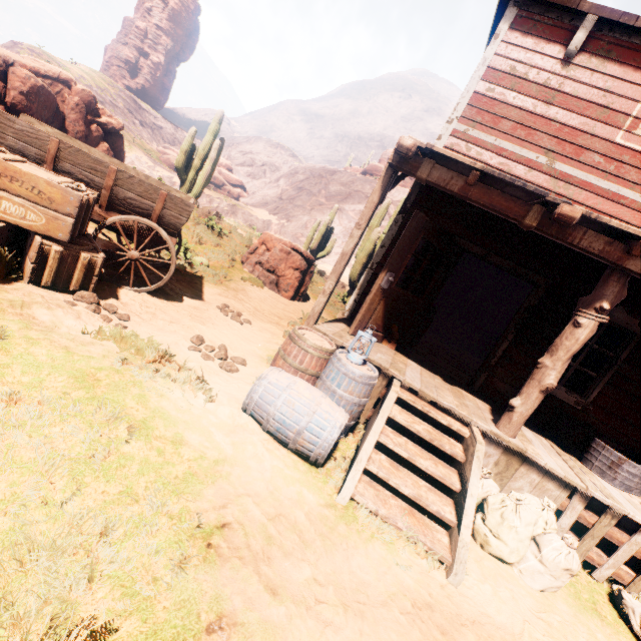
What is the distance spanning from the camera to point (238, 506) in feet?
7.83

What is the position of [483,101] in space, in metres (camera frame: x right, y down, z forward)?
(2.86, -3.85, 5.64)

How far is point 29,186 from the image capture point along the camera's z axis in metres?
3.39

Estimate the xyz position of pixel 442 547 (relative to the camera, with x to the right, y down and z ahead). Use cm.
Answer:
(114, 212, 300)

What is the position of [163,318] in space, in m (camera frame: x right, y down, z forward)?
(-2.27, -0.02, 4.63)

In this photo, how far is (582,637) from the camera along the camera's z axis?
10.1 feet

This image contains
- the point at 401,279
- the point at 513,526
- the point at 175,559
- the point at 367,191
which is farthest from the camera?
the point at 367,191

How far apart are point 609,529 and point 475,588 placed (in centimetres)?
242

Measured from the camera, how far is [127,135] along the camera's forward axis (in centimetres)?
3750

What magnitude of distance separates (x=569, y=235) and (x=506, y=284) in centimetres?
1016

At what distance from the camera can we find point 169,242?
4.88 metres

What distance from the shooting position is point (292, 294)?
9.79m

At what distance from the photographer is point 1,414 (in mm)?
2156

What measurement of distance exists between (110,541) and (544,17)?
28.5 ft

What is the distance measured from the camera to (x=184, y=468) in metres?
2.46

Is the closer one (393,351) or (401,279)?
(393,351)

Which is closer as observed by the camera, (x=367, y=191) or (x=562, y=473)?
(x=562, y=473)

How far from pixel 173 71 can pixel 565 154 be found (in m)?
70.2

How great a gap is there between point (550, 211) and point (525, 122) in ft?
9.00

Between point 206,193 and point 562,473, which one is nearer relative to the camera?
point 562,473

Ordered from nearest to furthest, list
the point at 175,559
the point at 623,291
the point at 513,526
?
the point at 175,559, the point at 513,526, the point at 623,291

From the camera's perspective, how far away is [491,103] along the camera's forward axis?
5.61 m

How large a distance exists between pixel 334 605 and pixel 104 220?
17.4 feet
